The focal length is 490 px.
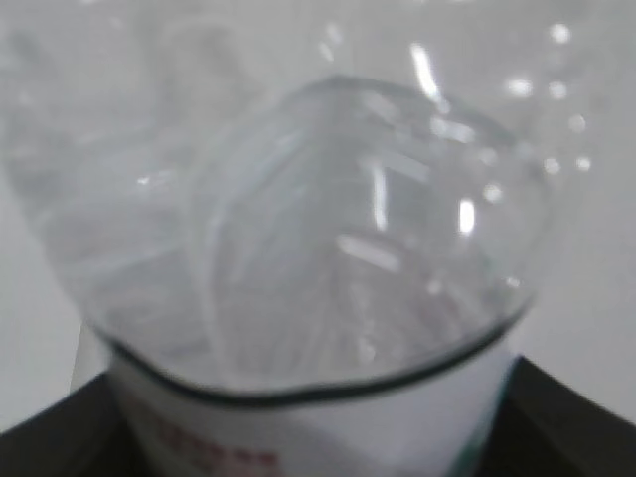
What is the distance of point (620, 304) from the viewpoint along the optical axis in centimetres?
33.0

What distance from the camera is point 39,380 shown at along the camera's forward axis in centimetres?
39.7

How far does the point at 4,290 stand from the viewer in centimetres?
35.8

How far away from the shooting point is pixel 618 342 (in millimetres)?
328

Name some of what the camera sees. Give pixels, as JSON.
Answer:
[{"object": "bottle", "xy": [349, 248]}]

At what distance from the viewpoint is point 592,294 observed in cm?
34.1

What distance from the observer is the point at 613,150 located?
0.353m

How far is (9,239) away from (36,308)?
6.3 cm

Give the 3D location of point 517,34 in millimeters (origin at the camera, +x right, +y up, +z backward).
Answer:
(163, 155, -407)

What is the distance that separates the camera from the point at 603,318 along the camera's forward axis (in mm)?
335

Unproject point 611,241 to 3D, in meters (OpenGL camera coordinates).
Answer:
(0.201, -0.015, -0.340)

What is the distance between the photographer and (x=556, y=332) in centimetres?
34.3

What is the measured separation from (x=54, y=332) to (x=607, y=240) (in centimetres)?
43.5

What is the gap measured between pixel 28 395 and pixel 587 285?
42.9cm

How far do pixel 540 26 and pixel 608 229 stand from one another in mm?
179
